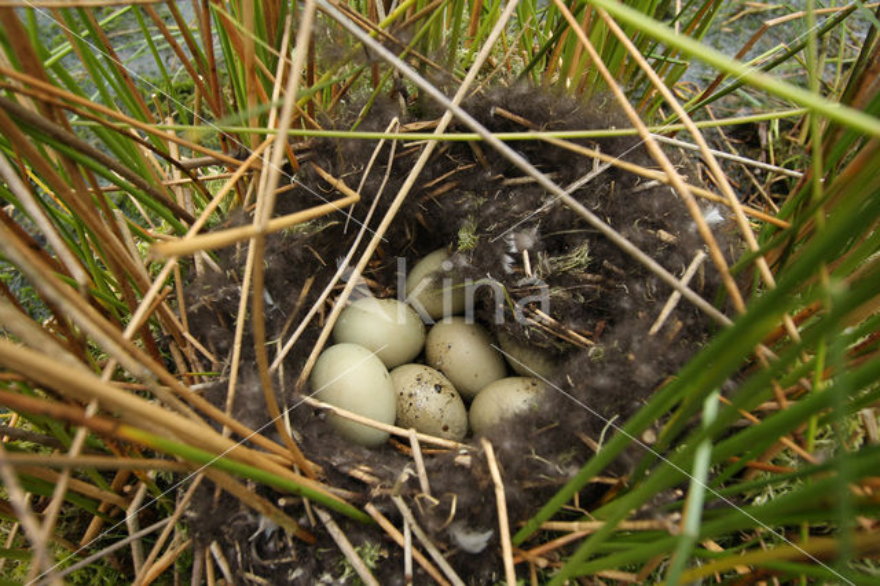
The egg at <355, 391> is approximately 34 millimeters in width.
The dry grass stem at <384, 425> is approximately 3 millimeters in width.
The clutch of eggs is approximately 125 millimeters in width.
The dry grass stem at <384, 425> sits 342 millimeters from the camera.
